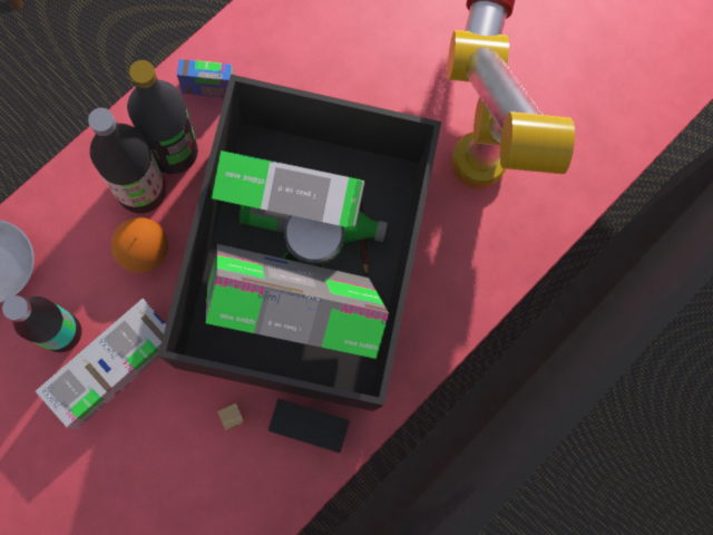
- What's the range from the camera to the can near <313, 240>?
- approx. 1.29 m
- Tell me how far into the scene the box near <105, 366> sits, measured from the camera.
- approx. 1.29 m
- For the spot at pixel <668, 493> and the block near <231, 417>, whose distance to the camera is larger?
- the spot at pixel <668, 493>
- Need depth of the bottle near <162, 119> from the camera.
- approx. 1.22 m
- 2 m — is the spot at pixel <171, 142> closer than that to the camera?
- yes
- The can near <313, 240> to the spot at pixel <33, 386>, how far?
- approx. 0.46 m
